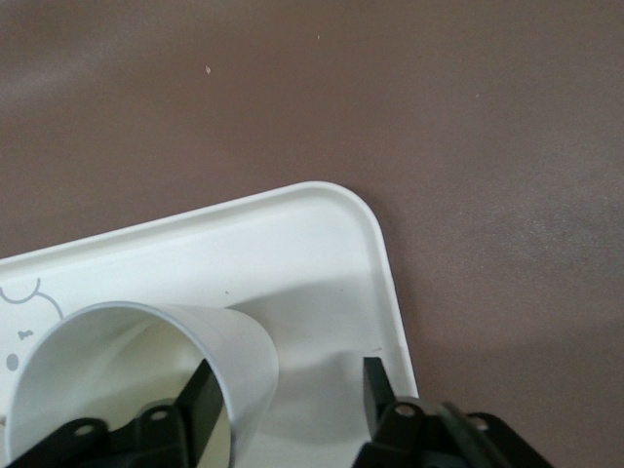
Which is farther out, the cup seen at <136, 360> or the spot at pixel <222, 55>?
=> Between the cup seen at <136, 360> and the spot at pixel <222, 55>, the one lying at greater depth is the spot at pixel <222, 55>.
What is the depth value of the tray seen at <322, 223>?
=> From where the picture was taken, the tray seen at <322, 223> is about 18.7 centimetres away.
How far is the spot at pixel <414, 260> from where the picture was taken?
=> The distance from the camera to the spot at pixel <414, 260> comes out to 18.2 centimetres.
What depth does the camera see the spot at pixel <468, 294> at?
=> Seen from the camera, the spot at pixel <468, 294> lies at a depth of 17.6 centimetres.
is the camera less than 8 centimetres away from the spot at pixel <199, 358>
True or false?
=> false
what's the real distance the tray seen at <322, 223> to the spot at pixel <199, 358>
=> Straight-line distance, the tray seen at <322, 223> to the spot at pixel <199, 358>: 9.4 centimetres.
